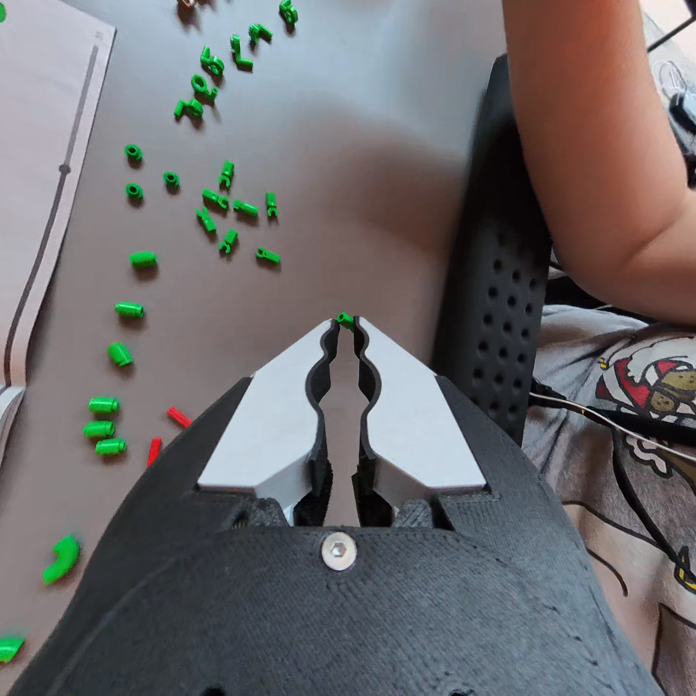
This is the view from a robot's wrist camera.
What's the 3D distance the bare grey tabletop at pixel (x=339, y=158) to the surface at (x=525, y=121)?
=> 133 millimetres
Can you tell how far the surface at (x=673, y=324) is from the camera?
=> 258 millimetres
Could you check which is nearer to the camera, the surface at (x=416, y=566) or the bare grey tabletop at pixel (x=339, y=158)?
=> The surface at (x=416, y=566)
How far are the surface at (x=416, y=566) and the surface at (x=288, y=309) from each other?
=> 166 millimetres
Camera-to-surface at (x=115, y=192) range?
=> 158 millimetres
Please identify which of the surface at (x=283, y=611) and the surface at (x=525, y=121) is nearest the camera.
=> The surface at (x=283, y=611)
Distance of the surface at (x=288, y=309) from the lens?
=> 193 millimetres
